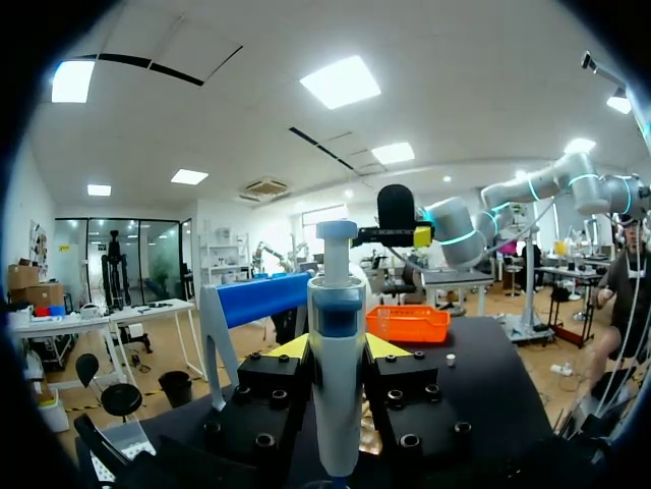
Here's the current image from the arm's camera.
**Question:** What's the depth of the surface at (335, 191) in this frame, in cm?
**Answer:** 479.1cm

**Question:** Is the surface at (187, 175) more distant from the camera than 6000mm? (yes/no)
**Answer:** no

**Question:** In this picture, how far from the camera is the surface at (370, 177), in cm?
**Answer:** 411.6cm

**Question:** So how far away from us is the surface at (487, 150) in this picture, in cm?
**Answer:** 268.9cm

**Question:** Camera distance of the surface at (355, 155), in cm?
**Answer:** 323.6cm

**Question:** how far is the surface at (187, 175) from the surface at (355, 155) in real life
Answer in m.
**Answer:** 2.865m

